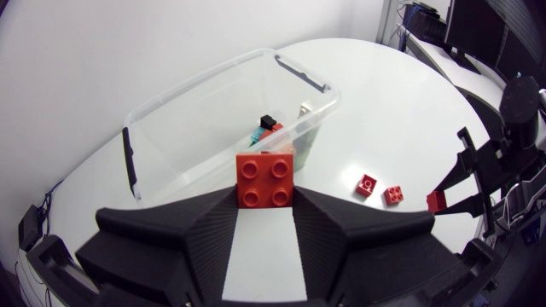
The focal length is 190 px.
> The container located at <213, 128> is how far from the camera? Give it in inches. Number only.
14
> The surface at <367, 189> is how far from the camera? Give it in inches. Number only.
12
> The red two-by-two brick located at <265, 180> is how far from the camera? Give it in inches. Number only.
4
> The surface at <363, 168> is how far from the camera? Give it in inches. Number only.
14
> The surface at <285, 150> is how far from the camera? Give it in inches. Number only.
11
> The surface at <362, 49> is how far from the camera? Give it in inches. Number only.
27
